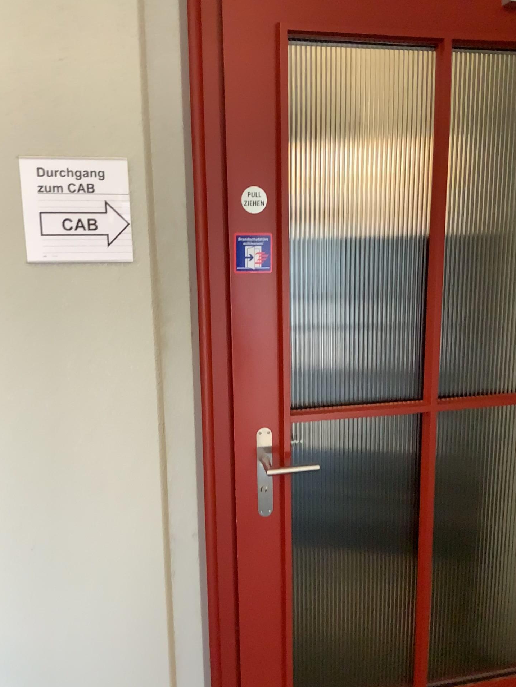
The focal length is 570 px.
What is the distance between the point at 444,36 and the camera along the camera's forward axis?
1.33 metres

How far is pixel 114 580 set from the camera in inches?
53.6

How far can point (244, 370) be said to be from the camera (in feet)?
4.58

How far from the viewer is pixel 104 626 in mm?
1379

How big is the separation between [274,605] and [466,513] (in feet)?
3.24

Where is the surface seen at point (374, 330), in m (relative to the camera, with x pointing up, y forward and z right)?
(0.10, 4.17, 0.85)

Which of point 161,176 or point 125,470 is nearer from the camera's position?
point 161,176

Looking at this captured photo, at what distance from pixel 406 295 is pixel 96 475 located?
338 centimetres

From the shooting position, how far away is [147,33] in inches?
44.5

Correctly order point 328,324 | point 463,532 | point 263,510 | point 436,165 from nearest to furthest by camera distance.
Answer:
point 436,165
point 263,510
point 463,532
point 328,324

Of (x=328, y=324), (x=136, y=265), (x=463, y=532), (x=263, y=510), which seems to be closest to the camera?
(x=136, y=265)

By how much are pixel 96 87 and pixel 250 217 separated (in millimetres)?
421

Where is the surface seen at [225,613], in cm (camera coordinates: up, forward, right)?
(-71, 153, -9)

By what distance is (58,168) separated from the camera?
1171 mm

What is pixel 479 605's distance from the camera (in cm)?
212

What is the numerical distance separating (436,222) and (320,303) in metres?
2.89

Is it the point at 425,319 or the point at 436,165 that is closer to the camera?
the point at 436,165

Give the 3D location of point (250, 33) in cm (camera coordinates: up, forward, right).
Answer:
(68, 125, -2)

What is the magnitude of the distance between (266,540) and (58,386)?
0.66m

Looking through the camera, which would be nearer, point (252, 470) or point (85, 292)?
point (85, 292)

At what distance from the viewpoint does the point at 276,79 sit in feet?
4.15

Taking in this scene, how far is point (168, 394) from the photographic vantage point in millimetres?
1272

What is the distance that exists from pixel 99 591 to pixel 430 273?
112 cm
